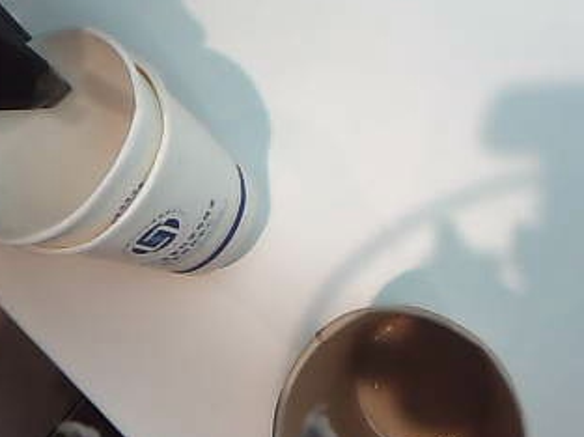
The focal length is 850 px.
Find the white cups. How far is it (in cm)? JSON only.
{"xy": [150, 189], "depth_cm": 26.3}
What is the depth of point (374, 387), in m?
0.331
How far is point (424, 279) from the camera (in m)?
0.344
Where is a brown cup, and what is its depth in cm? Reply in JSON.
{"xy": [411, 422], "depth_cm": 32.8}
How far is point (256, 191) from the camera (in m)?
0.365
